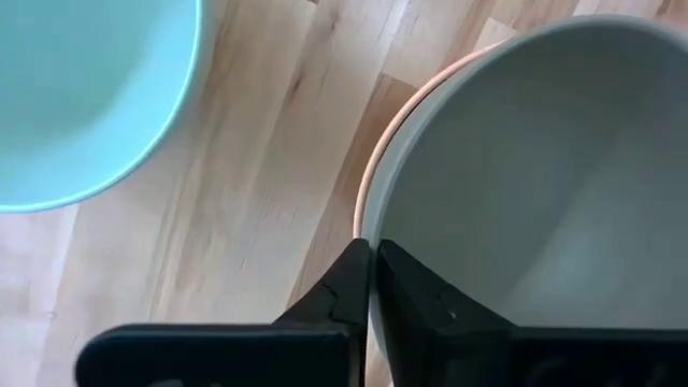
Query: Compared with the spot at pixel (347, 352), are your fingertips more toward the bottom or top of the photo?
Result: Top.
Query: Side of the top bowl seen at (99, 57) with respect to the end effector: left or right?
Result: Left.
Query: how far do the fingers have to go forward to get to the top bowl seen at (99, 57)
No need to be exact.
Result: 0.10 m.
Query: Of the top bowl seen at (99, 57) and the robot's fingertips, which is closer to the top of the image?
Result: The top bowl seen at (99, 57).
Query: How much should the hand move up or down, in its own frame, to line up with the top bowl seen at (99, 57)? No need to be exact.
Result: 0.06 m up.
